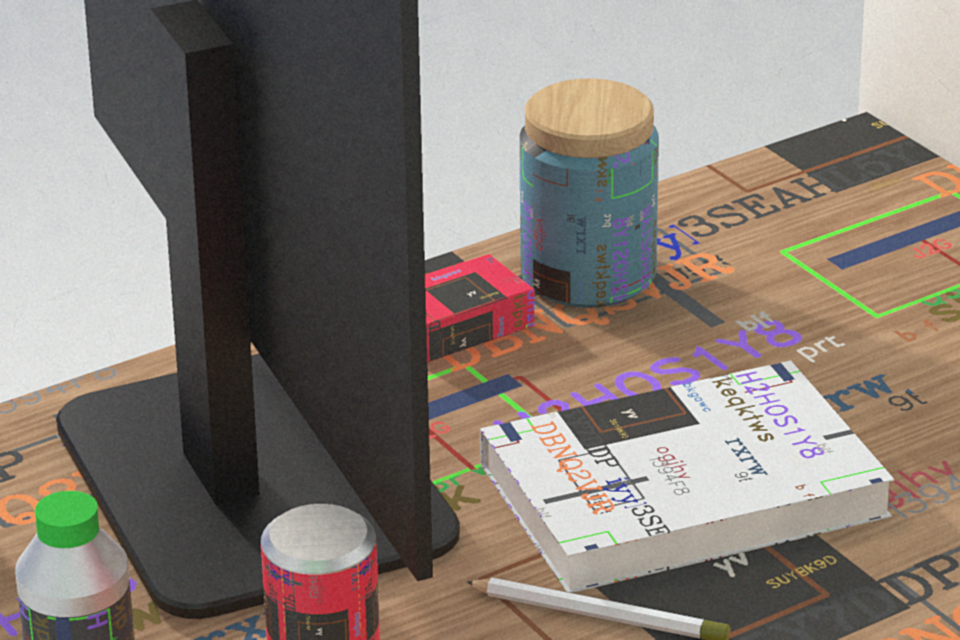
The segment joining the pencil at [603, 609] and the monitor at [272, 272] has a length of 0.24 m.
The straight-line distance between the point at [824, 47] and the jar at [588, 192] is 2.26 m.
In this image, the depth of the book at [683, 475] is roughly 1.69 m.
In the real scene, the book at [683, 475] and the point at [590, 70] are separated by 2.34 m, point to point.
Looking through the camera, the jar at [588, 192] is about 1.84 m away.
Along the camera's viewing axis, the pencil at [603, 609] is 1.62 m out.
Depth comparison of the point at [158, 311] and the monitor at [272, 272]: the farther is the point at [158, 311].
